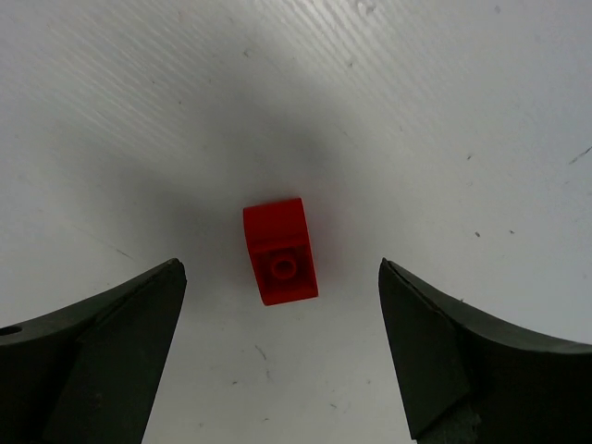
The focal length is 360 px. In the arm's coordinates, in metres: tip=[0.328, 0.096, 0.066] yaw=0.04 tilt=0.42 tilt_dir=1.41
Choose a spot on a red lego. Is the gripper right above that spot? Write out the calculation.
Red lego: pixel (276, 231)
Spot straight below the gripper: (277, 224)
Error right in the picture ~ -0.001 m
Error up in the picture ~ -0.004 m
Picture right, in the arm's axes = (cos(yaw), sin(yaw)) = (cos(0.04), sin(0.04)) = (0.999, 0.040)
Picture up, in the arm's axes = (-sin(yaw), cos(yaw)) = (-0.040, 0.999)
Move = error right * picture right + error up * picture up = -0.001 * (0.999, 0.040) + (-0.004) * (-0.040, 0.999) = (-0.001, -0.004) m
Target = tip + move = (0.328, 0.096) + (-0.001, -0.004) = (0.327, 0.092) m
Length of the move = sqrt((-0.001)**2 + (-0.004)**2) = 0.004 m
Lined up (within 0.02 m)? 0.004 < 0.02, so yes
